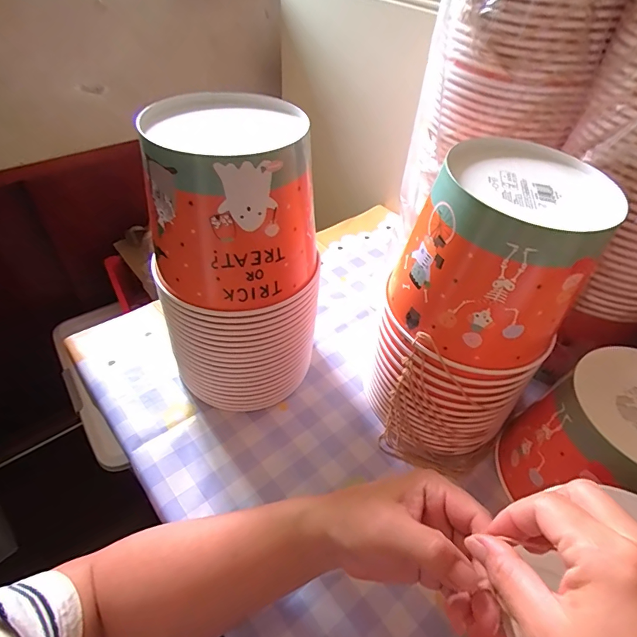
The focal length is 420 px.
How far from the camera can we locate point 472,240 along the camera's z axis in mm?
324

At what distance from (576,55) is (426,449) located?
0.394m

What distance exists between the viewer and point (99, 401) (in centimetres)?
46.6

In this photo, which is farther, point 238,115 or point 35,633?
point 238,115

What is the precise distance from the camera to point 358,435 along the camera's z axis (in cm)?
46.0

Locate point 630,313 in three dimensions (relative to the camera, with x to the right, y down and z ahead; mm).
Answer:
(307, -5, 416)

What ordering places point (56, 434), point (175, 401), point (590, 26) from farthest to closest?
point (56, 434) → point (175, 401) → point (590, 26)

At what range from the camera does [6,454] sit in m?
1.102

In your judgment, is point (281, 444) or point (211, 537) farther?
point (281, 444)

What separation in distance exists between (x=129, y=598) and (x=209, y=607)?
5.5 centimetres

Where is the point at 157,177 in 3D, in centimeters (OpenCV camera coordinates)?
(-12.0, -10.6, 31.6)

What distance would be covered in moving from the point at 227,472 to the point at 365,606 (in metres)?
0.170

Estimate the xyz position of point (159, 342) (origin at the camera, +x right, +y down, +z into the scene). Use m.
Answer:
(-0.196, 0.029, 0.522)

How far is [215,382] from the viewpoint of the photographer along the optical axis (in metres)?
0.444

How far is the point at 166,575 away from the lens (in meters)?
0.294

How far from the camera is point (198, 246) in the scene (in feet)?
1.090

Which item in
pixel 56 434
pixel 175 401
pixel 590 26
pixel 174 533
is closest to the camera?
pixel 174 533

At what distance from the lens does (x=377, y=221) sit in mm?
778

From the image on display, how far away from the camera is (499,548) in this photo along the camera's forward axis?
0.219 meters

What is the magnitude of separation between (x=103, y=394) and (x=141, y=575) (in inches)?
8.97

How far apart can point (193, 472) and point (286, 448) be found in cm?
9.5

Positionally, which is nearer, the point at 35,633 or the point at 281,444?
the point at 35,633

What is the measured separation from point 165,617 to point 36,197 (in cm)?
78.5
